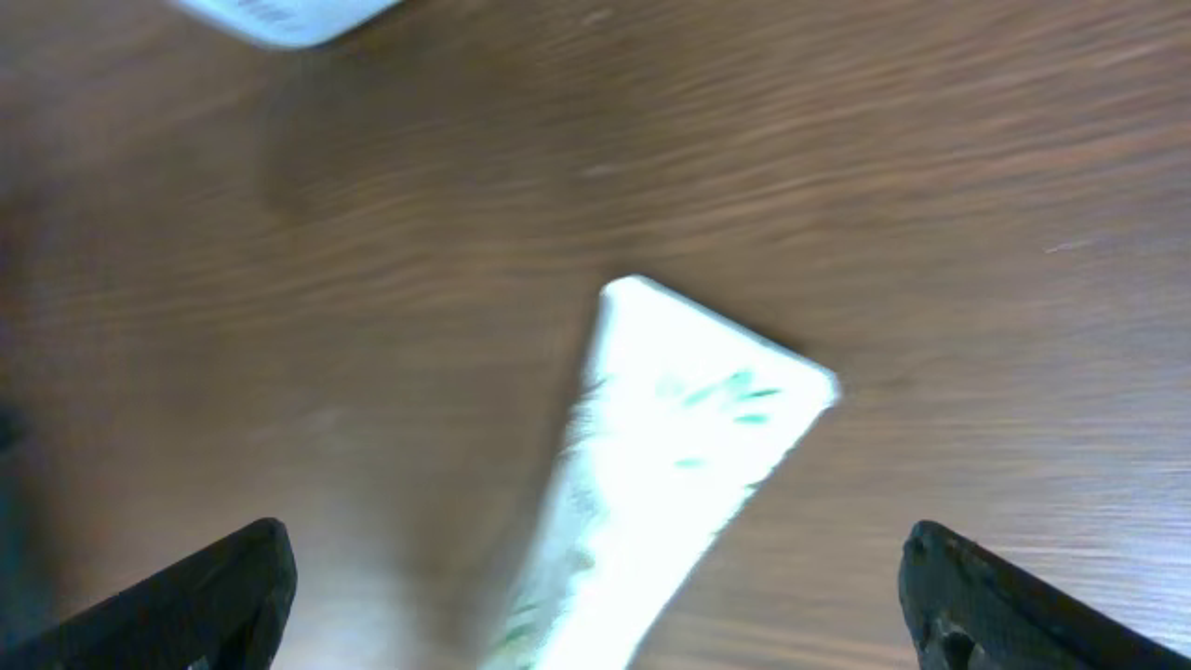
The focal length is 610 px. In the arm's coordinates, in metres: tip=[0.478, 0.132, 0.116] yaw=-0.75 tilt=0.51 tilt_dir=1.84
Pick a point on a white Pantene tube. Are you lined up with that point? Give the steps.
White Pantene tube: at (700, 402)
Going straight down, the gripper lands at: (746, 383)
Offset right in the picture ~ -0.015 m
Offset up in the picture ~ -0.009 m
Picture right, in the arm's axes = (cos(yaw), sin(yaw)) = (cos(-0.75), sin(-0.75)) = (0.732, -0.682)
Picture up, in the arm's axes = (-sin(yaw), cos(yaw)) = (0.682, 0.732)
Move = offset right * picture right + offset up * picture up = -0.015 * (0.732, -0.682) + (-0.009) * (0.682, 0.732) = (-0.017, 0.004) m
Target = tip + move = (0.478, 0.132) + (-0.017, 0.004) = (0.461, 0.136) m
Distance to move = sqrt((-0.017)**2 + 0.004**2) = 0.017 m
Lined up (within 0.02 m)? 0.017 < 0.02, so yes
